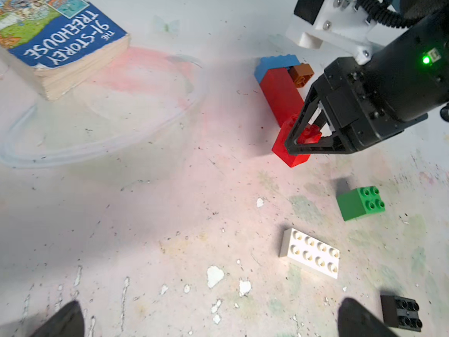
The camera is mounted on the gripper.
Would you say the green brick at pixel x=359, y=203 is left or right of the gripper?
right
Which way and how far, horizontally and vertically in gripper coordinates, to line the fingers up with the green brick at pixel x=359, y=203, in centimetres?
right: 18.3cm and down: 10.5cm
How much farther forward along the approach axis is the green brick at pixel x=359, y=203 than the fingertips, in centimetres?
19.8cm
